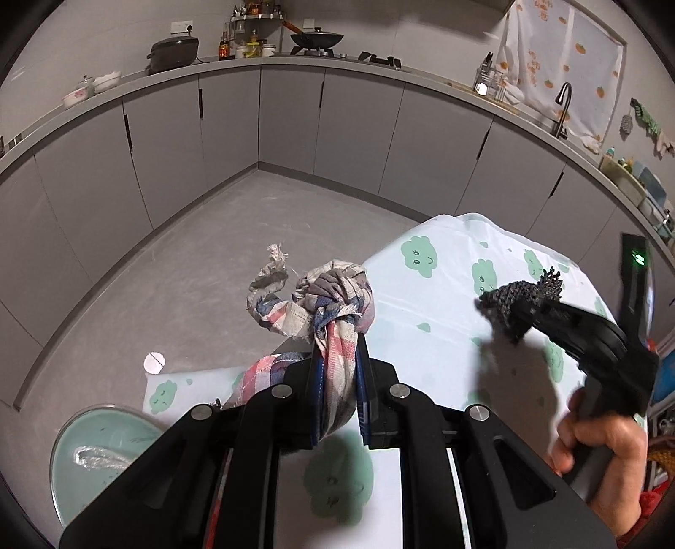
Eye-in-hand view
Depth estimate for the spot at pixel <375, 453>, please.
Approximately 145 millimeters.
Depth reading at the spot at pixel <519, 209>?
Approximately 1063 millimeters.
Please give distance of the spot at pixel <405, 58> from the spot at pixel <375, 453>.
Approximately 1885 millimeters.
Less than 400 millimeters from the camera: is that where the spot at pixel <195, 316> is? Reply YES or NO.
NO.
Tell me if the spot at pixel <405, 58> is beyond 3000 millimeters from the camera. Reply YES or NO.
NO.
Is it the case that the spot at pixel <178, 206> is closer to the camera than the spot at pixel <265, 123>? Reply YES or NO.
YES.
